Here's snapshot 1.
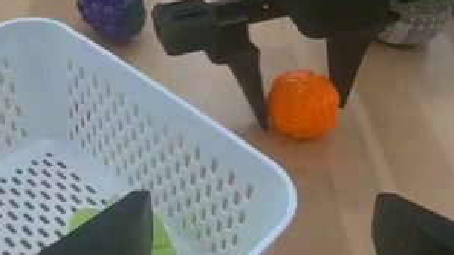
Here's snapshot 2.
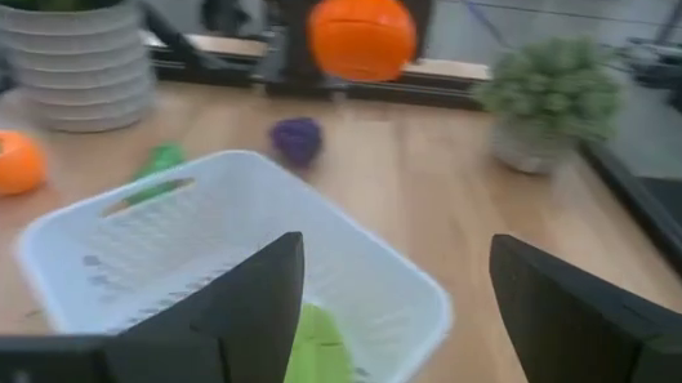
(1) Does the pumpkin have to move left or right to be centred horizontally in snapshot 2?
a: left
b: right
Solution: b
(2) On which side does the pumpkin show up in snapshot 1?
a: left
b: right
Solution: b
